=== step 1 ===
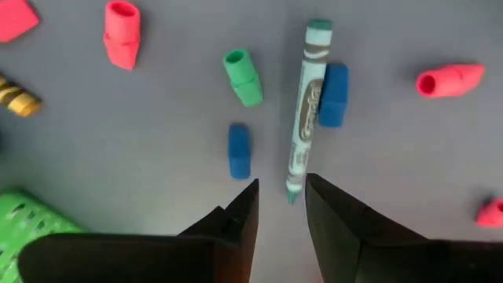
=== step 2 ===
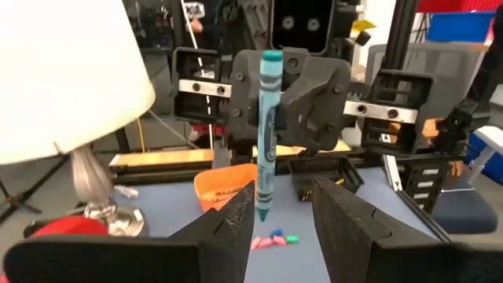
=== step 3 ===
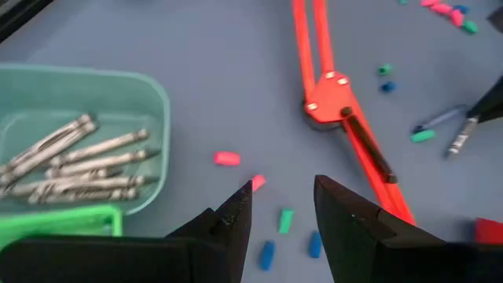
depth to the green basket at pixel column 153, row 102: 218 millimetres
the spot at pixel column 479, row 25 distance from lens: 393 millimetres
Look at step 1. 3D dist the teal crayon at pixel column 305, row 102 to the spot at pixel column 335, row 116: 13 millimetres
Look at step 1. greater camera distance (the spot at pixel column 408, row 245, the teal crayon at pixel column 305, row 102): The teal crayon at pixel column 305, row 102
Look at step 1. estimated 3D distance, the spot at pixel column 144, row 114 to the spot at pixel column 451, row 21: 127 millimetres
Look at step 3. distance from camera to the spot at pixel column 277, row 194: 256 millimetres
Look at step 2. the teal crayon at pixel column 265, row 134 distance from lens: 112 millimetres
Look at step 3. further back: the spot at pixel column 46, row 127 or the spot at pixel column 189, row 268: The spot at pixel column 46, row 127
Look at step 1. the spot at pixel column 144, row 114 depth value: 115 millimetres
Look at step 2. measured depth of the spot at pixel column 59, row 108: 269 millimetres
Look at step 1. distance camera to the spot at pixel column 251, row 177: 135 millimetres
